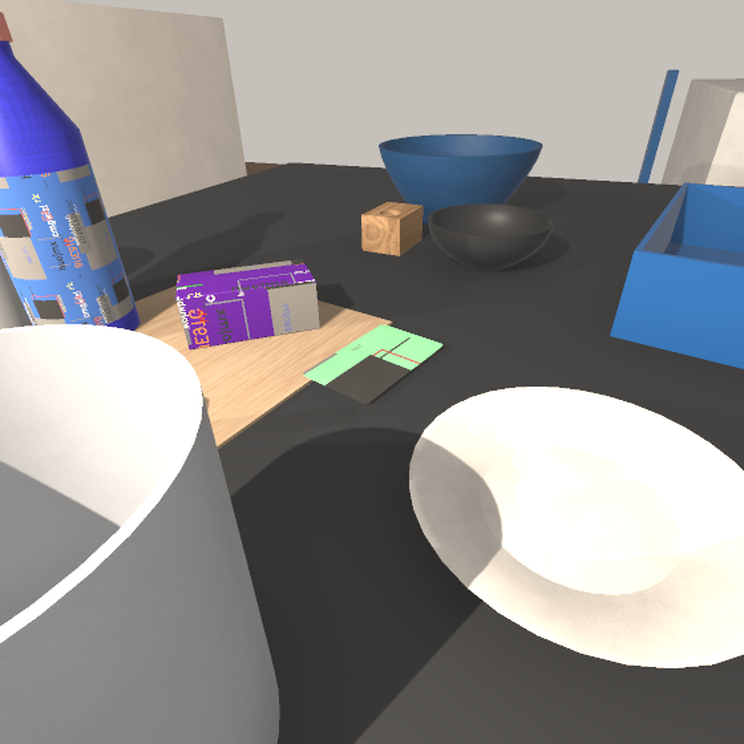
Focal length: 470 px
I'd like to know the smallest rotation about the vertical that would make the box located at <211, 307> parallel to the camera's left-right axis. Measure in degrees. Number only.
18
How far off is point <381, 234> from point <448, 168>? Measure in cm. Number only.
9.9
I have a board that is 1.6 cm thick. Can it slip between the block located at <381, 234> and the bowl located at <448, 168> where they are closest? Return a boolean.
True
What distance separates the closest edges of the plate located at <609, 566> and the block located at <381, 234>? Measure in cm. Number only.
27.2
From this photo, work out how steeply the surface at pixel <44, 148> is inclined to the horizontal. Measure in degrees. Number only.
90
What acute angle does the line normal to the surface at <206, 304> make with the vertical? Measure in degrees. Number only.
90
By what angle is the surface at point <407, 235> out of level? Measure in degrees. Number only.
90
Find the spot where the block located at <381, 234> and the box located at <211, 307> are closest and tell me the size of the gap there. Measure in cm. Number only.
14.4
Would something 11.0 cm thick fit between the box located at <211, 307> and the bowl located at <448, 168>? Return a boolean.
True
